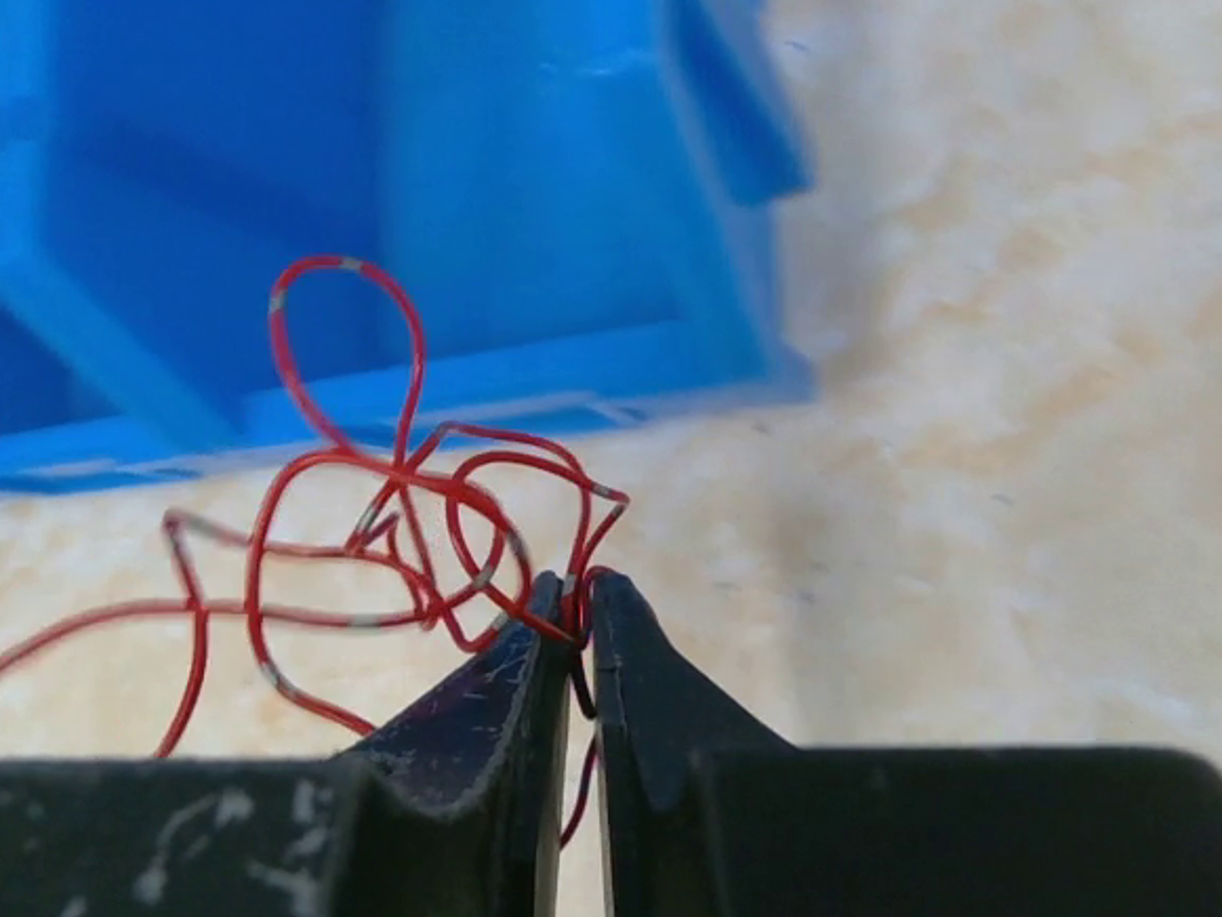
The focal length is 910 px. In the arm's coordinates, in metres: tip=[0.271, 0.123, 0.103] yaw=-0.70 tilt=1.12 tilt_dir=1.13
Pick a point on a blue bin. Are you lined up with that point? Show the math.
Blue bin: at (22, 202)
Where the gripper would land if lowered straight down: (756, 602)
Error right in the image ≈ -0.120 m
Error up in the image ≈ 0.081 m
Image right, in the arm's axes = (cos(yaw), sin(yaw)) = (cos(-0.70), sin(-0.70)) = (0.765, -0.644)
Image up, in the arm's axes = (-sin(yaw), cos(yaw)) = (0.644, 0.765)
Move = error right × image right + error up × image up = -0.120 × (0.765, -0.644) + 0.081 × (0.644, 0.765) = (-0.040, 0.139) m
New position = tip + move = (0.271, 0.123) + (-0.040, 0.139) = (0.231, 0.262) m
Length of the move = √((-0.040)² + 0.139²) = 0.145 m
Lined up (within 0.02 m)? 0.145 ≥ 0.02, so no
